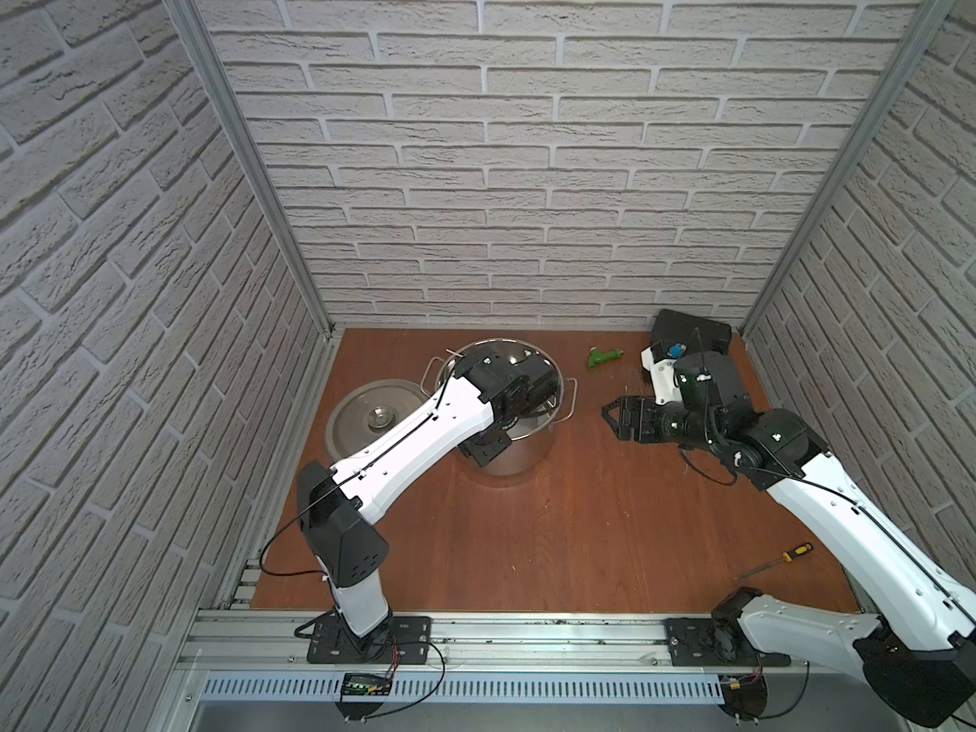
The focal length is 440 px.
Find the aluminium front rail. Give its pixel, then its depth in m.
(469, 644), 0.772 m
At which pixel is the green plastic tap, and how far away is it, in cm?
(596, 356), 115.5 cm
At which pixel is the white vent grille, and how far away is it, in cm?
(322, 688), 71.4 cm
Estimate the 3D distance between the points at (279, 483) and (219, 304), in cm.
39.9
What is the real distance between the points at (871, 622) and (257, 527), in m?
1.03
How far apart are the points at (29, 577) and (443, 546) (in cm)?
55.7
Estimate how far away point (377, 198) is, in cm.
97.4
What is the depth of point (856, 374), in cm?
87.3
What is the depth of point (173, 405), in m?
0.71
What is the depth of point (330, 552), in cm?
45.3
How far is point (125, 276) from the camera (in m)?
0.61
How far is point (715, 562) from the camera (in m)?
0.85
